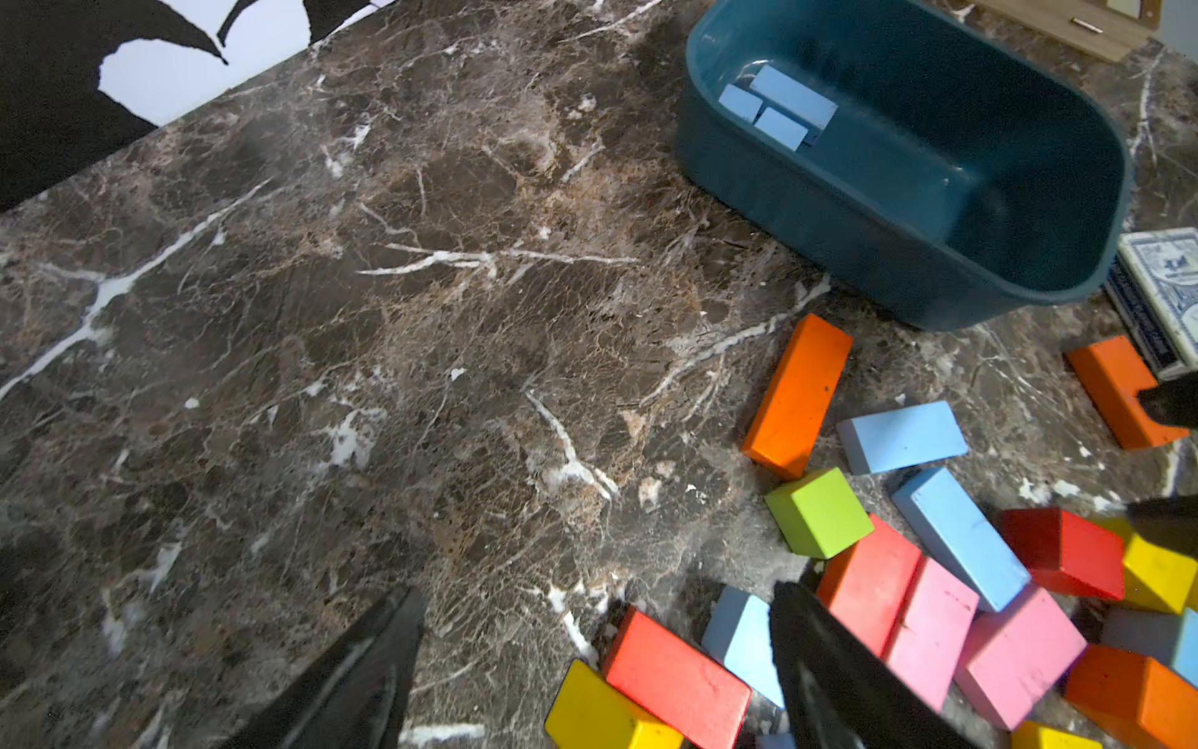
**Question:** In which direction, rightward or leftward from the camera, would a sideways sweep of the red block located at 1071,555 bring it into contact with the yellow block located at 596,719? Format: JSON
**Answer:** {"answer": "leftward"}

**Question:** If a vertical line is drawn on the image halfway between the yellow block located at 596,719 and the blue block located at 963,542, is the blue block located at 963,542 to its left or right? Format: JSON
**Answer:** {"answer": "right"}

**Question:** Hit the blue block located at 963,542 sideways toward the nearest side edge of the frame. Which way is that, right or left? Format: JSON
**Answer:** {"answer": "right"}

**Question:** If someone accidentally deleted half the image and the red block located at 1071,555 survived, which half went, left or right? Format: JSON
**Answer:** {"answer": "left"}

